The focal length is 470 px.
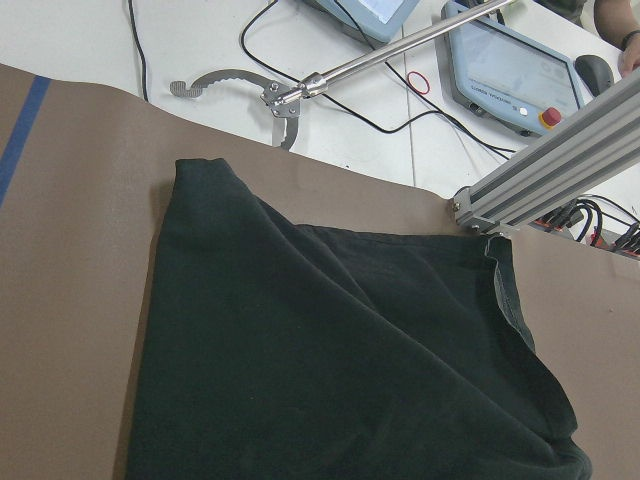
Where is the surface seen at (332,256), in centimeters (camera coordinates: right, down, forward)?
(0.9, 1.1, 36.6)

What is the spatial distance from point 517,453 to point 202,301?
28.5cm

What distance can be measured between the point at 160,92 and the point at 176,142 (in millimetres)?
169

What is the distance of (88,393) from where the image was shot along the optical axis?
269 millimetres

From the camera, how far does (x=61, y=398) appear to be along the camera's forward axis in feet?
0.861

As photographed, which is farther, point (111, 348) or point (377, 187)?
point (377, 187)

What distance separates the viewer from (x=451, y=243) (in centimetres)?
44.8

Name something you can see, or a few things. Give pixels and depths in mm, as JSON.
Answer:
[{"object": "aluminium post", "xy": [540, 170], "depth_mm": 375}]

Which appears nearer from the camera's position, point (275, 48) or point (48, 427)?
point (48, 427)

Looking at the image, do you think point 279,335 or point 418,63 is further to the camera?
point 418,63

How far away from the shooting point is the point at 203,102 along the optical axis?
20.33 inches

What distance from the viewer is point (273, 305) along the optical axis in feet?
1.101

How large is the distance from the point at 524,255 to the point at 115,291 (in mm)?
396

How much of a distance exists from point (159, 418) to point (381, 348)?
0.522 feet

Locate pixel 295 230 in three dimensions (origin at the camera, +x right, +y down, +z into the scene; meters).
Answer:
(-0.019, -0.009, 0.360)

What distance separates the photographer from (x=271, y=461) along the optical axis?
294mm

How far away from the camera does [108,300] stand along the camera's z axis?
11.60 inches

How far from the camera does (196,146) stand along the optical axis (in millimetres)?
370
